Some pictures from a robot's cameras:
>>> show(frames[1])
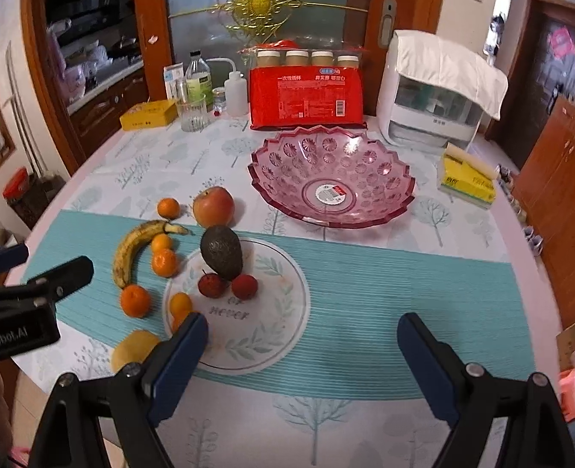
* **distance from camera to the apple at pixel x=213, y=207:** 38.0 cm
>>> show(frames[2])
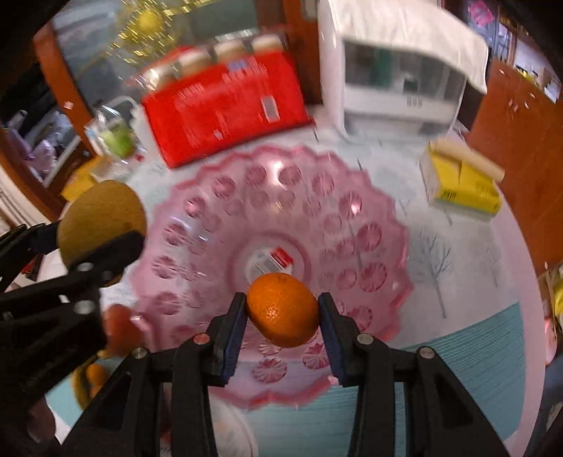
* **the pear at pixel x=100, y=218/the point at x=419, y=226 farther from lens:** The point at x=419, y=226
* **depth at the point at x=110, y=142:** 36.8 cm
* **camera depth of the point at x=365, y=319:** 16.6 cm
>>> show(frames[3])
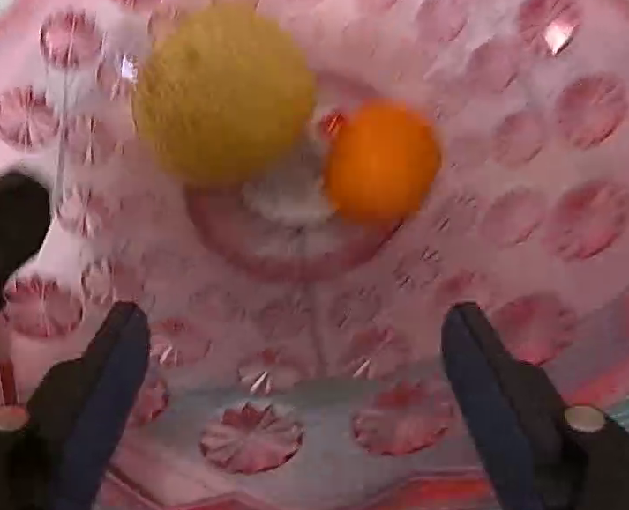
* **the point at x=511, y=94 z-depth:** 19.8 cm
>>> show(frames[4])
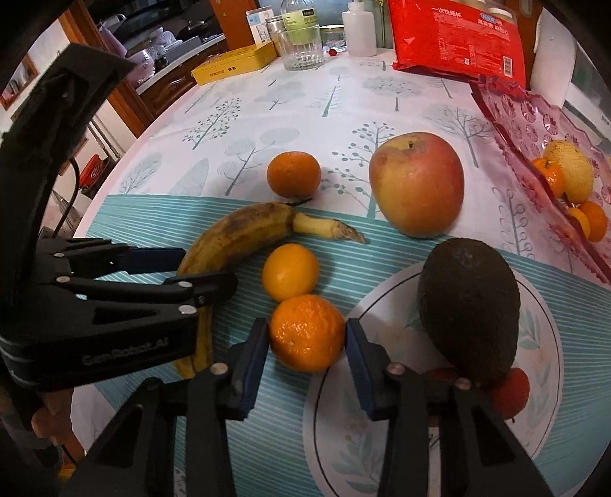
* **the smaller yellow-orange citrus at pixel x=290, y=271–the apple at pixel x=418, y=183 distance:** 8.5 cm
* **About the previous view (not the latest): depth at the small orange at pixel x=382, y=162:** 17.1 cm
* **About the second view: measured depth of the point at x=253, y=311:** 10.6 cm
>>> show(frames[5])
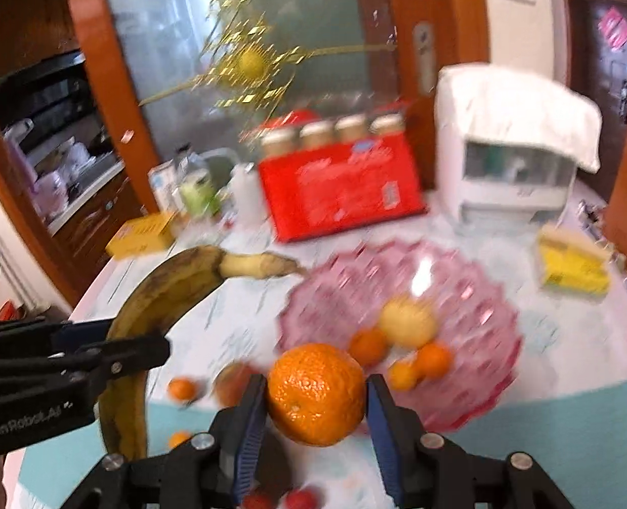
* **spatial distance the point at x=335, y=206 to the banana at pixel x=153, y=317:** 42.8 cm
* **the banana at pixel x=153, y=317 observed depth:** 14.2 cm
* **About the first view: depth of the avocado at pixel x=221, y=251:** 33.5 cm
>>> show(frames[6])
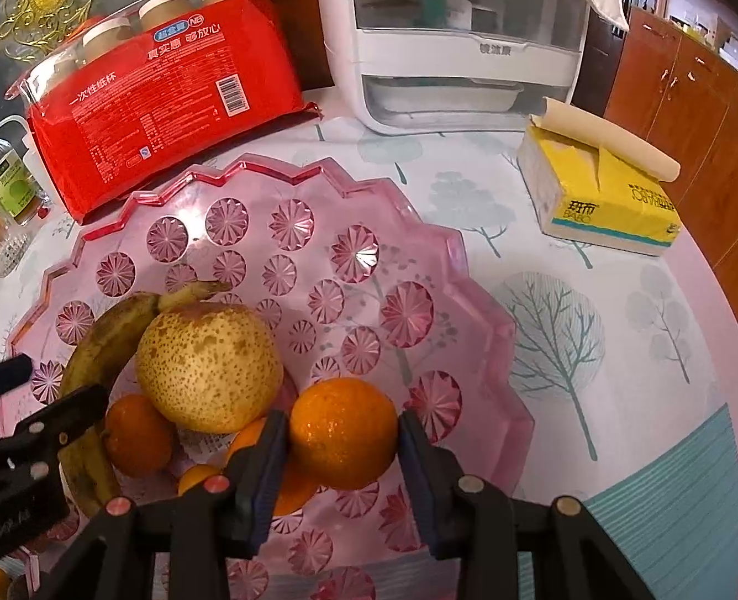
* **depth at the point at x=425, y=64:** 22.9 cm
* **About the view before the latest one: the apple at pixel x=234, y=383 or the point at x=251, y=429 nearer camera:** The point at x=251, y=429
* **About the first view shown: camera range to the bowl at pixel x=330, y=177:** 49.8 cm
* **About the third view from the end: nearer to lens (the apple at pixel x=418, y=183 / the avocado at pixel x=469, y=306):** The avocado
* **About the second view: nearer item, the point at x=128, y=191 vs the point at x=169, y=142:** The point at x=128, y=191
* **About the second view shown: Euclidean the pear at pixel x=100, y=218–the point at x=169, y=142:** 29.6 cm
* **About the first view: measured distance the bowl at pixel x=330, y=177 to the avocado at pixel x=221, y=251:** 27.1 cm
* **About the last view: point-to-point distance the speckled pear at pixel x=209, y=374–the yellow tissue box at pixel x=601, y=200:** 26.2 cm
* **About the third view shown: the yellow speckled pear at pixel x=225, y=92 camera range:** 15.9 cm
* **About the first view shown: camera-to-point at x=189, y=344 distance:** 9.5 cm
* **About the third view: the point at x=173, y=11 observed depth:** 22.8 cm
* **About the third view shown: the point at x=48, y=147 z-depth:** 19.9 cm
